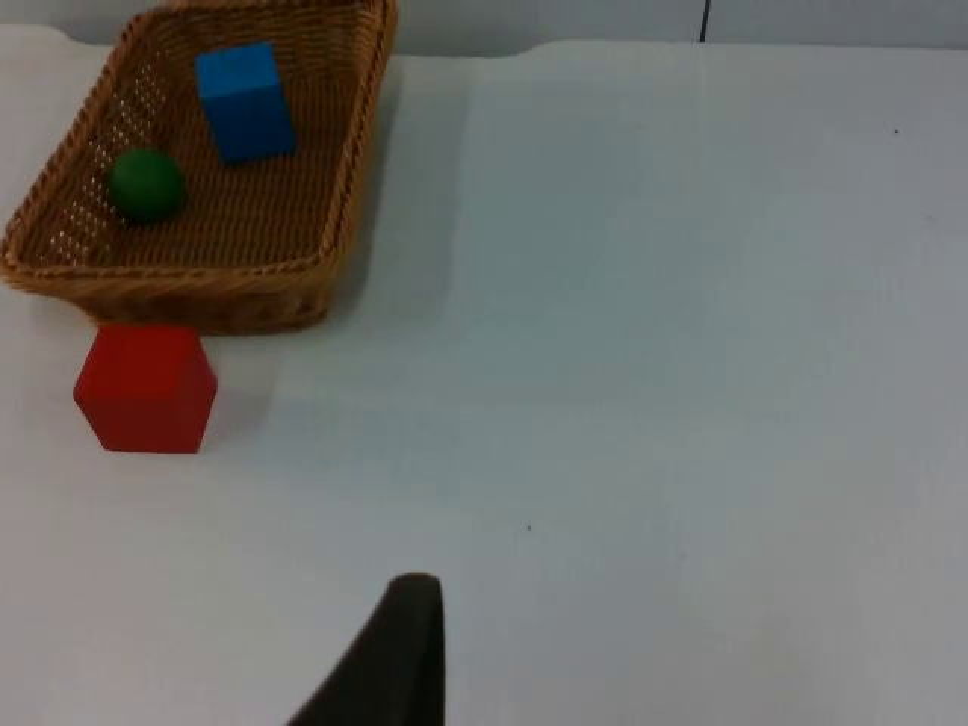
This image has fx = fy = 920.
Which one's nearer, the red cube seen at <145, 386> or the green ball? Answer in a sentence. -> Between the red cube seen at <145, 386> and the green ball, the one more in the foreground is the red cube.
Jaw opening for the blue cube seen at <239, 86>? (Unit: meters) Answer in a sentence. -> For the blue cube seen at <239, 86>, the width is 0.048 m.
In this picture, how far from the camera is the blue cube seen at <239, 86>? (Unit: meters) Answer in a sentence. -> The blue cube seen at <239, 86> is at a depth of 0.575 m.
